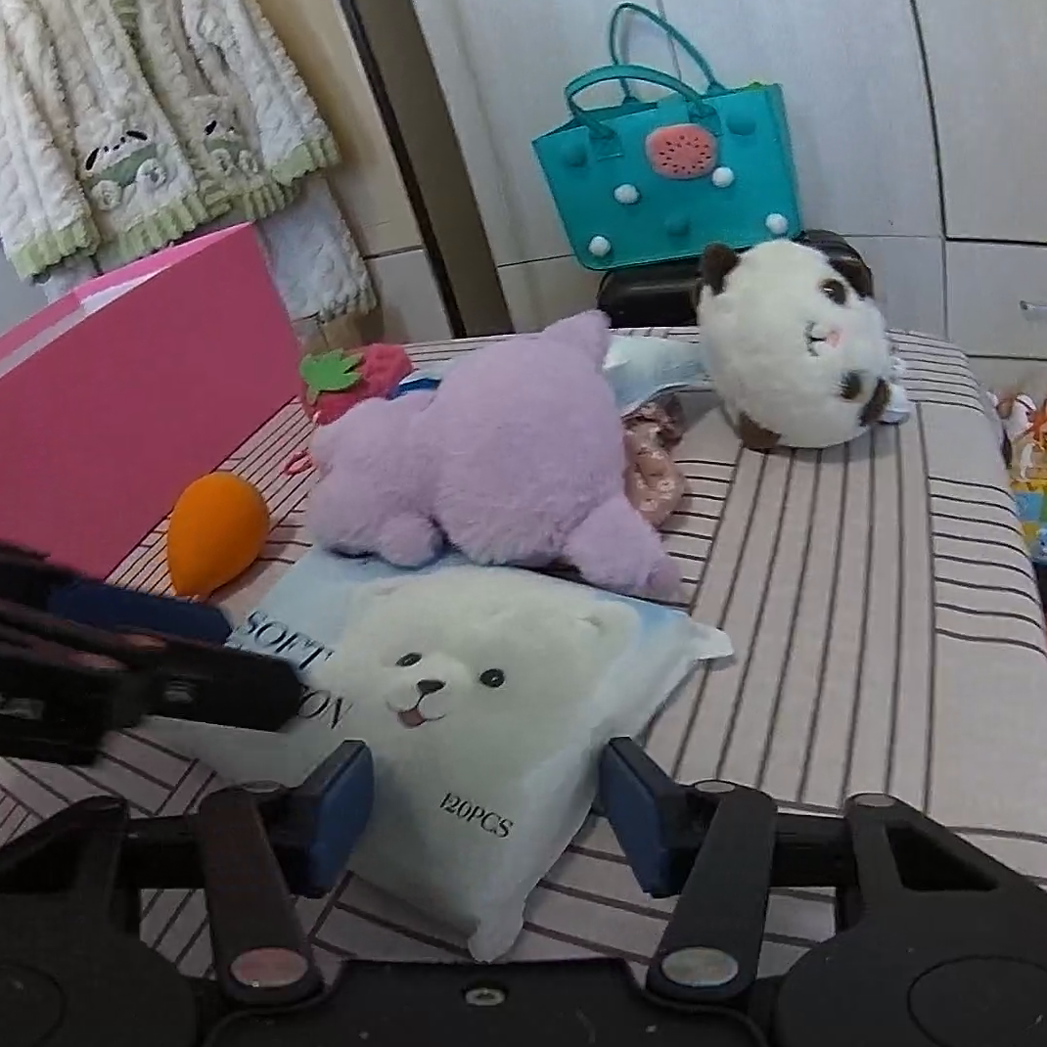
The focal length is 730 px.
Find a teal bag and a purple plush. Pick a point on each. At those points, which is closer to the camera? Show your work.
Teal bag: pixel (651, 182), depth ≈ 72.9 cm
Purple plush: pixel (510, 460), depth ≈ 19.8 cm
Compare the depths: 19.8 < 72.9
Closer: purple plush
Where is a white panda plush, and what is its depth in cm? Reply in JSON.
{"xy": [797, 358], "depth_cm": 20.2}
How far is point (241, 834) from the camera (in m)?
0.091
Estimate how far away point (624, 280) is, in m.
0.811
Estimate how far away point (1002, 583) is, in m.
0.167
